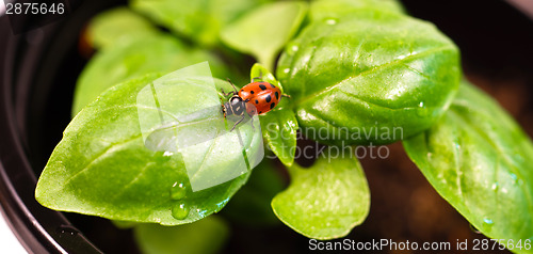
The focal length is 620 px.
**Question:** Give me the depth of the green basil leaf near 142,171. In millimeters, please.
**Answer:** 57 millimeters

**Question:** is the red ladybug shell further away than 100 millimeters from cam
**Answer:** nope

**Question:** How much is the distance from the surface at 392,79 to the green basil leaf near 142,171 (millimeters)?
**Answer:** 26 millimeters

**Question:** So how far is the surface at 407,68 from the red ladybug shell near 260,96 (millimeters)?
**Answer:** 15 millimeters

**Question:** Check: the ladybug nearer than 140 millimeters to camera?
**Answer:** yep

